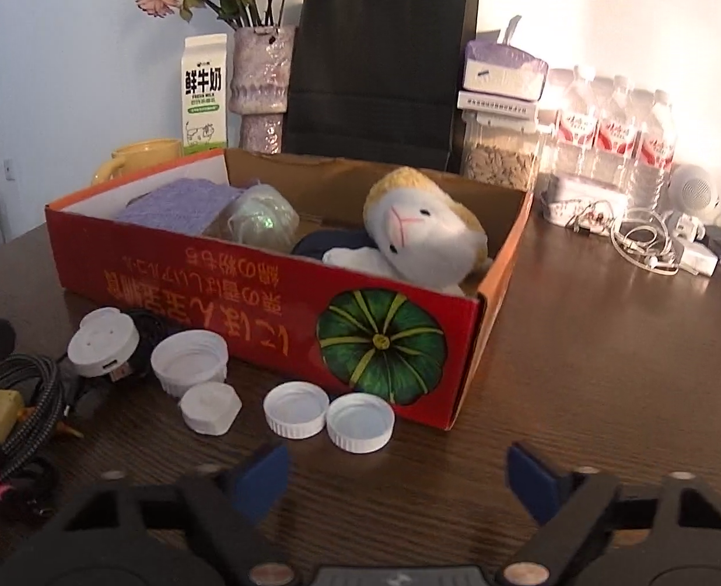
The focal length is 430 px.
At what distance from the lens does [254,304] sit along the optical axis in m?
0.20

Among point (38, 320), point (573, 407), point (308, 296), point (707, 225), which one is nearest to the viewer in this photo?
point (308, 296)

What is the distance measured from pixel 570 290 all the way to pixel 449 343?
0.22 metres

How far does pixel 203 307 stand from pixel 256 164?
262mm

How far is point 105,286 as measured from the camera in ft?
0.86

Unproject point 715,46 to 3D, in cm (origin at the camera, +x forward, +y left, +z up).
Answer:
(40.8, -51.4, 40.3)

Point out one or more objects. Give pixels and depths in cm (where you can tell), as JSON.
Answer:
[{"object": "coiled braided cable", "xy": [3, 385]}, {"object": "red cardboard box", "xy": [225, 286], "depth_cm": 20.5}, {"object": "wrapped ball", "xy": [260, 216], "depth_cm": 30.1}, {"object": "purple cloth", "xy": [178, 201], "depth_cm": 32.2}, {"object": "jar", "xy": [496, 157], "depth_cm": 52.8}, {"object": "plush toy", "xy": [429, 227], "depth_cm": 23.5}]

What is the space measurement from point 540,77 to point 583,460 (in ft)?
1.51

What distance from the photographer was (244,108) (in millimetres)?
629

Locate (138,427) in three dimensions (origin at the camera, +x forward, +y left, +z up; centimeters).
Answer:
(18.2, 10.8, -6.1)

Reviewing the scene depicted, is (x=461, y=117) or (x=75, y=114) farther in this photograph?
(x=75, y=114)

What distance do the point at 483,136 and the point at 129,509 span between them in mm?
558

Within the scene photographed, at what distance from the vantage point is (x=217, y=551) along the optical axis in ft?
0.19

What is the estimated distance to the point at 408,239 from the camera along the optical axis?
0.24 m

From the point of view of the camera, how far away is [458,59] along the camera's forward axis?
1.618ft

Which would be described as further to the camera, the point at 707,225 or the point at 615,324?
the point at 707,225

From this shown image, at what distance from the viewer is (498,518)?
147 mm

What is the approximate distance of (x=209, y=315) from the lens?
22.2cm
